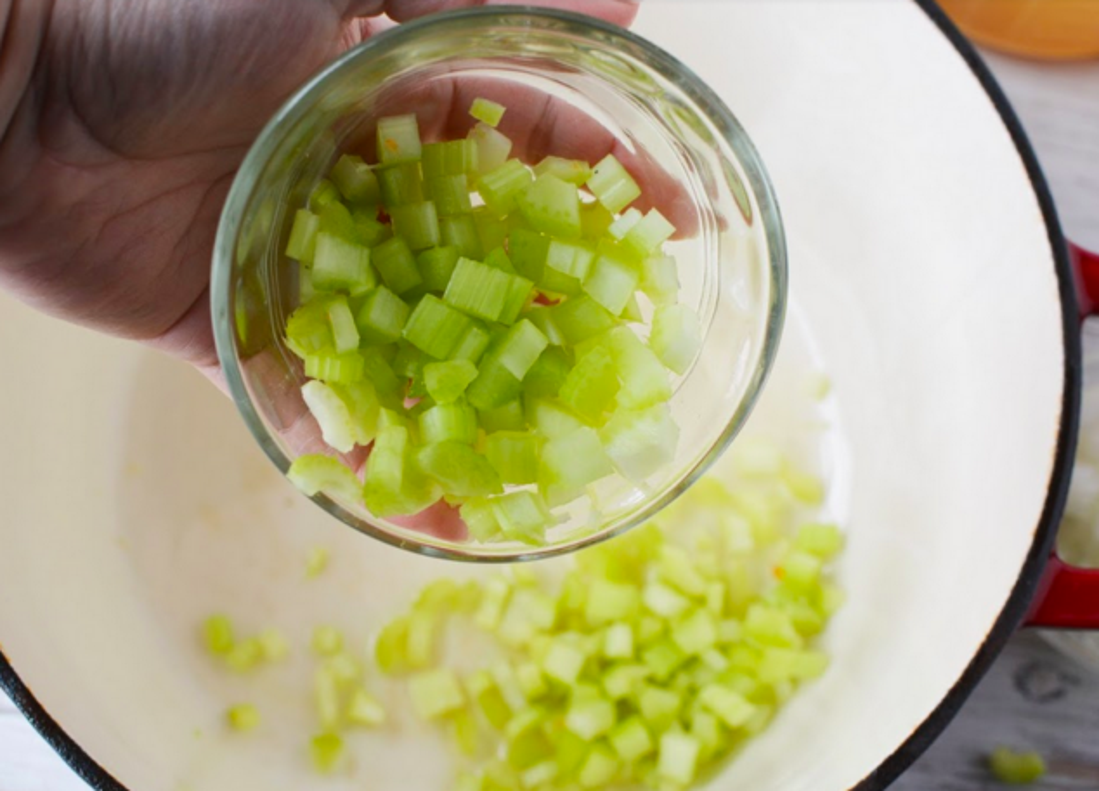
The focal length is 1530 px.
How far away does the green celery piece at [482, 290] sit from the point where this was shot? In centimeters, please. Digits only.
28.4
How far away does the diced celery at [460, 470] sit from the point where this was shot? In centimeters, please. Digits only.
27.7
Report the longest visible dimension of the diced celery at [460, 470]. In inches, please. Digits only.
0.7
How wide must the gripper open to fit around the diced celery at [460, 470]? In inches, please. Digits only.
0.4
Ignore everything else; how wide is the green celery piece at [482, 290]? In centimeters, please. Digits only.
1.0
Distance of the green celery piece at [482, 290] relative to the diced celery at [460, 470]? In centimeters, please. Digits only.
3.4
